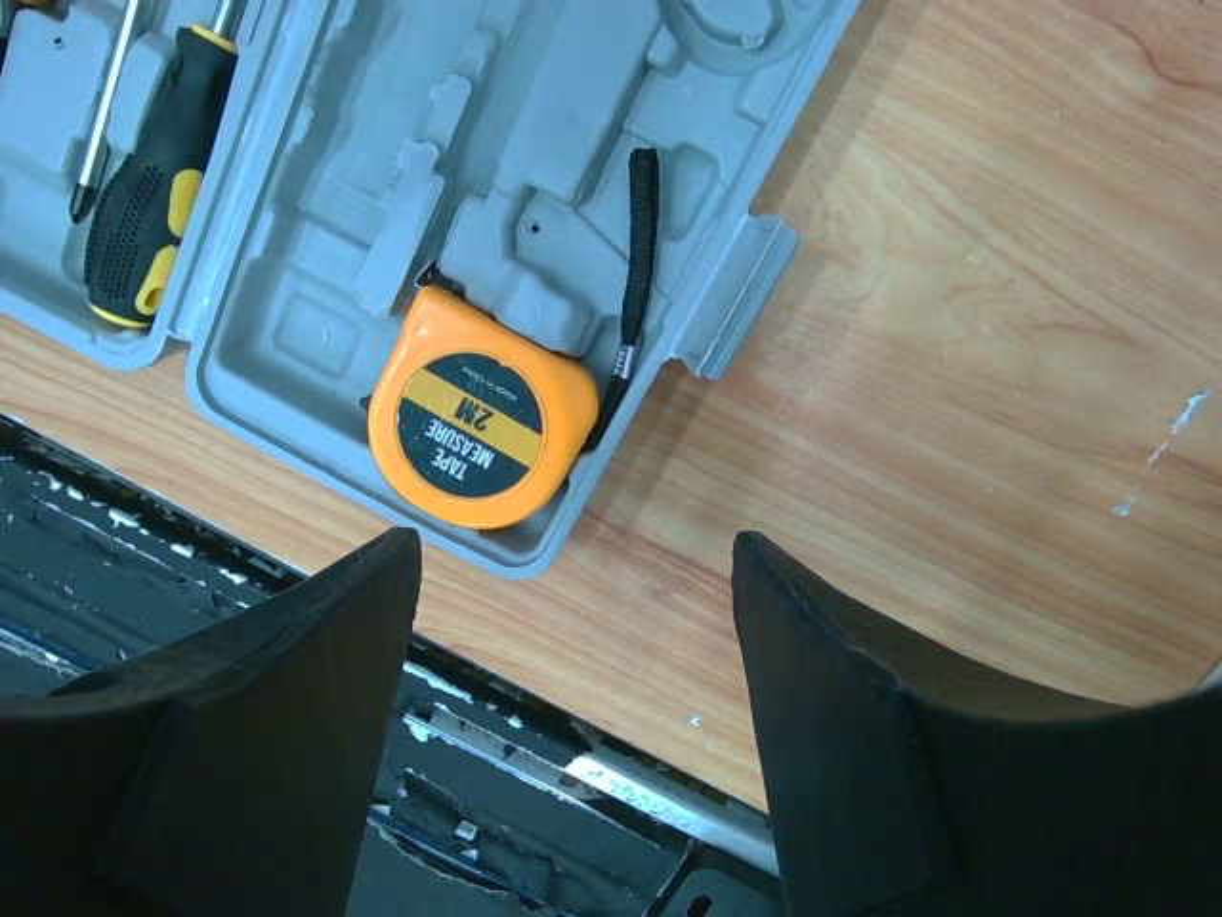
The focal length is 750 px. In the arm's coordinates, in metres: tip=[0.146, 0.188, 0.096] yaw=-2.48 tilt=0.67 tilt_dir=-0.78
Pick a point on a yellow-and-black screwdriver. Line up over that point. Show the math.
Yellow-and-black screwdriver: pixel (146, 205)
Going straight down, the gripper lands at: (602, 481)
Error right in the picture ≈ -0.125 m
Error up in the picture ≈ 0.074 m
Picture right, in the arm's axes = (cos(yaw), sin(yaw)) = (cos(-2.48), sin(-2.48)) = (-0.789, -0.614)
Picture up, in the arm's axes = (-sin(yaw), cos(yaw)) = (0.614, -0.789)
Move = error right * picture right + error up * picture up = -0.125 * (-0.789, -0.614) + 0.074 * (0.614, -0.789) = (0.144, 0.018) m
Target = tip + move = (0.146, 0.188) + (0.144, 0.018) = (0.290, 0.206) m
Distance to move = sqrt(0.144^2 + 0.018^2) = 0.145 m
Lined up to begin with (within 0.02 m)? 0.145 >= 0.02, so no
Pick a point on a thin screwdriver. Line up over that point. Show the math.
Thin screwdriver: pixel (96, 153)
Going straight down, the gripper lands at: (602, 481)
Error right in the picture ≈ -0.144 m
Error up in the picture ≈ 0.088 m
Picture right, in the arm's axes = (cos(yaw), sin(yaw)) = (cos(-2.48), sin(-2.48)) = (-0.789, -0.614)
Picture up, in the arm's axes = (-sin(yaw), cos(yaw)) = (0.614, -0.789)
Move = error right * picture right + error up * picture up = -0.144 * (-0.789, -0.614) + 0.088 * (0.614, -0.789) = (0.168, 0.019) m
Target = tip + move = (0.146, 0.188) + (0.168, 0.019) = (0.314, 0.207) m
Distance to move = sqrt(0.168^2 + 0.019^2) = 0.169 m
Lined up to begin with (within 0.02 m)? 0.169 >= 0.02, so no
